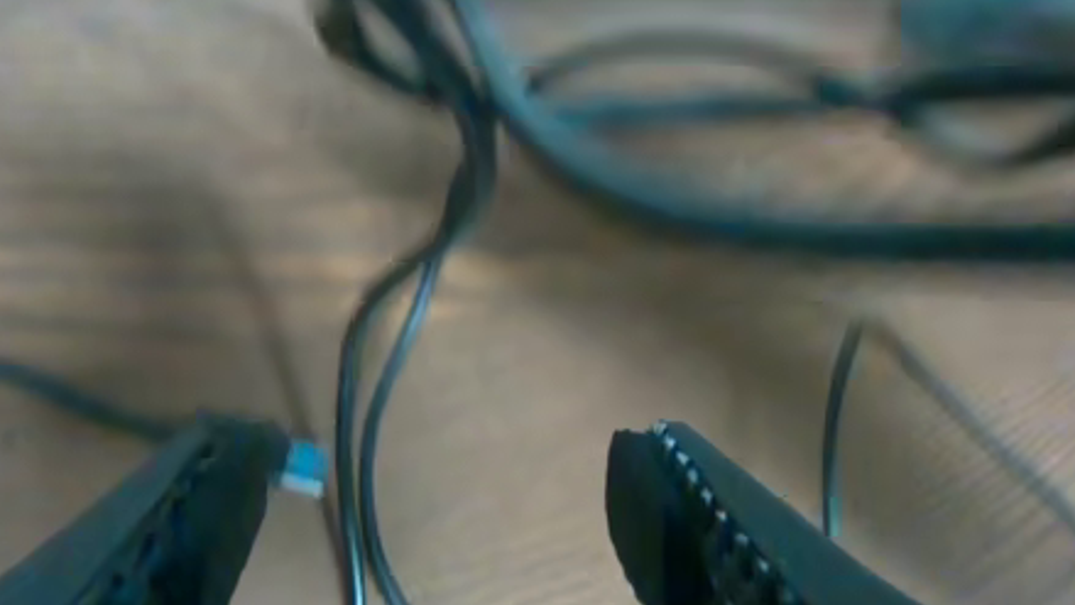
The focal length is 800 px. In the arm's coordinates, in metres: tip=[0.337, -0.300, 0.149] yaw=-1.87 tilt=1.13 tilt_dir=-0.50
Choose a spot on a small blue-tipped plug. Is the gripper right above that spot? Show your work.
Small blue-tipped plug: pixel (302, 471)
Where the gripper would land: below the picture
Gap right in the picture: about 0.023 m
Gap up in the picture: about 0.046 m
Picture right, in the arm's axes = (cos(yaw), sin(yaw)) = (cos(-1.87), sin(-1.87)) = (-0.295, -0.956)
Picture up, in the arm's axes = (-sin(yaw), cos(yaw)) = (0.956, -0.295)
Move = gap right * picture right + gap up * picture up = 0.023 * (-0.295, -0.956) + 0.046 * (0.956, -0.295) = (0.037, -0.036) m
Goal = tip + move = (0.337, -0.300) + (0.037, -0.036) = (0.374, -0.336) m
Distance to move = sqrt(0.037^2 + (-0.036)^2) = 0.052 m
Lined up (within 0.02 m)? 0.052 >= 0.02, so no
